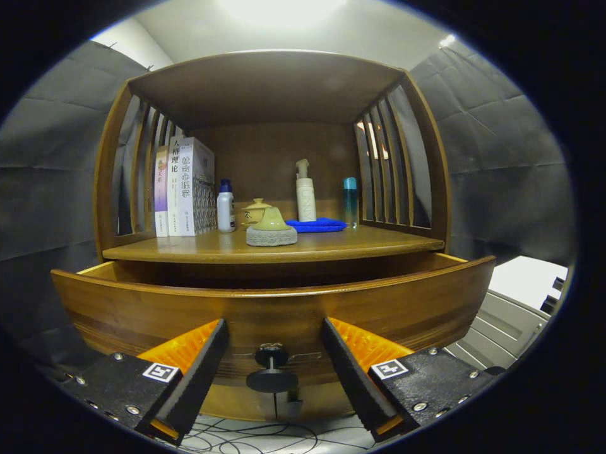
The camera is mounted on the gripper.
Q1. Please tell me the depth of the drawer at (272, 303) as seen from the camera. Answer in cm.
A1. 13.4 centimeters

Q2. What's the camera's distance to the teal bottle at (350, 202)? Answer in cm.
A2. 52.0 centimeters

Q3. I need the actual distance from the white bottle at (226, 207) to the blue cloth at (314, 224), not the on-screen one. Answer in cm.
A3. 20.4 centimeters

Q4. does the camera sit more than 100 centimeters from the pump bottle at (305, 192)
(yes/no)
A4. no

Q5. I'd like the distance from the camera to the blue cloth at (314, 224). Answer in cm.
A5. 43.8 centimeters

